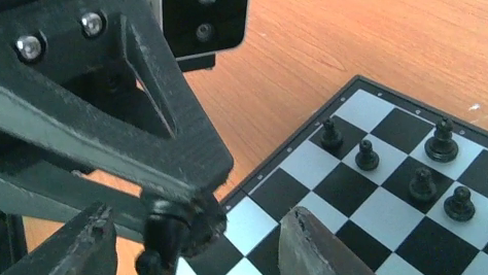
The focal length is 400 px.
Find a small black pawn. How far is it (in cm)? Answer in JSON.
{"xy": [458, 205], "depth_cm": 23.3}
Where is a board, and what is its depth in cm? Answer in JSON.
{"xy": [454, 269], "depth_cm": 21.9}
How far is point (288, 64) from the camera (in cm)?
40.2
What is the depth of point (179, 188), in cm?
9.4
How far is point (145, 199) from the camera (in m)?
0.103
